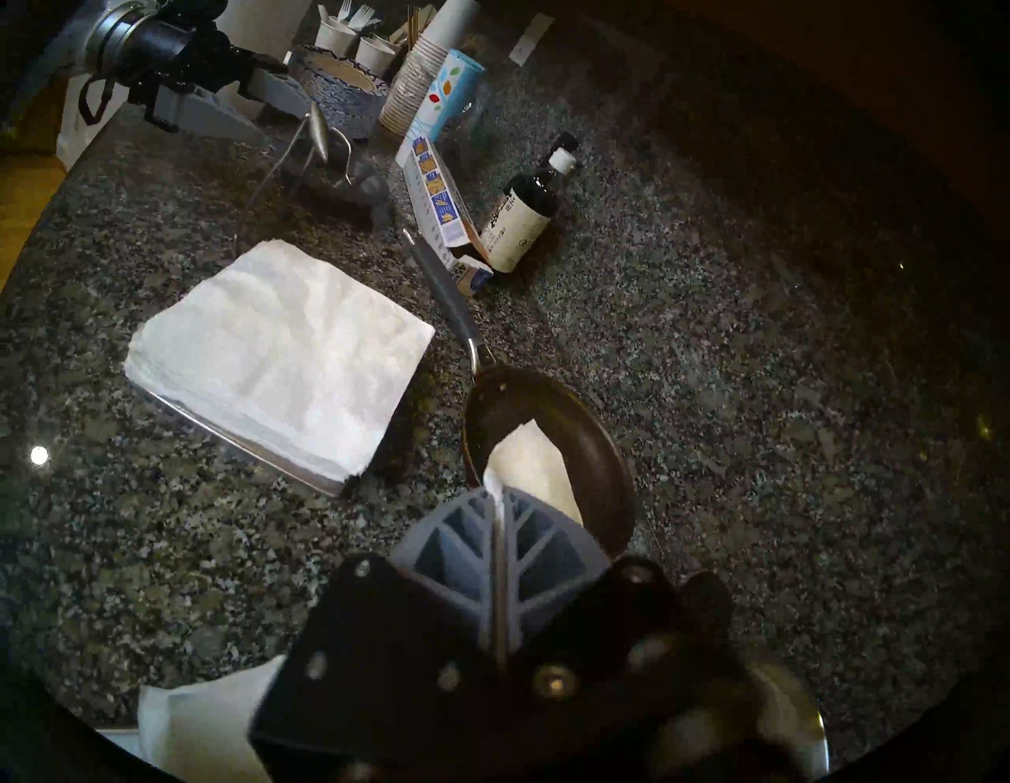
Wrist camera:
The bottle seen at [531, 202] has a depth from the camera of 484 millimetres.
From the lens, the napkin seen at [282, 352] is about 260 millimetres away.
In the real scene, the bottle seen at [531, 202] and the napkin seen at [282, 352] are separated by 366 millimetres, point to point.
